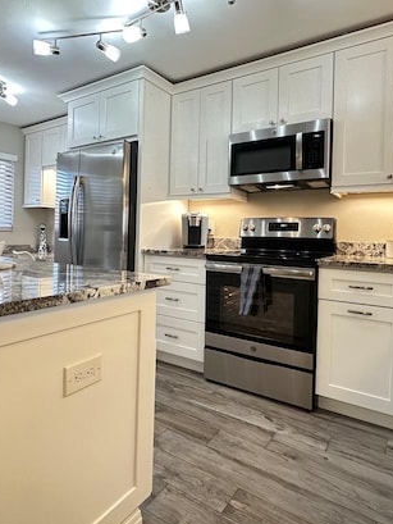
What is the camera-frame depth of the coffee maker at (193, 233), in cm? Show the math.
Edge pixels: (195, 212), (195, 249)
Actual size parallel to the image plane ≈ 34.0 cm
Size in the image = 249 - 212 = 37 px
Focal length ≈ 340 px
Depth = focal length · actual size / size in the image = 340 · 34.0 / 37 = 312.4 cm
